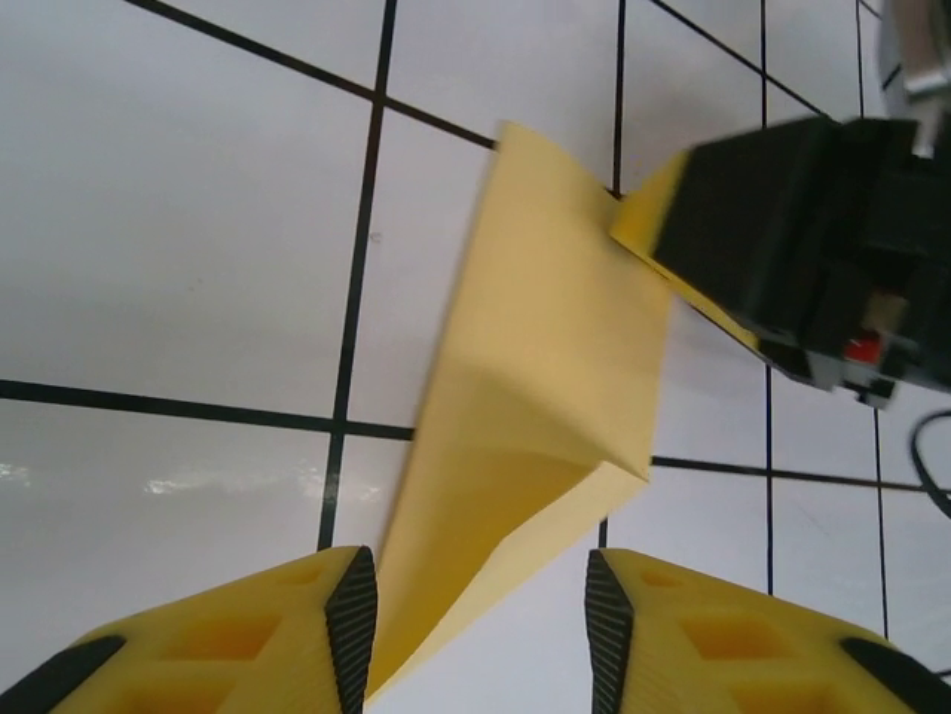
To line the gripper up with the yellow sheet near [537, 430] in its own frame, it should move 1.9 centimeters right and 3.6 centimeters down.
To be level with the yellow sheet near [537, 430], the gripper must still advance 9.7 centimeters.
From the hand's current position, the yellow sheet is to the right.
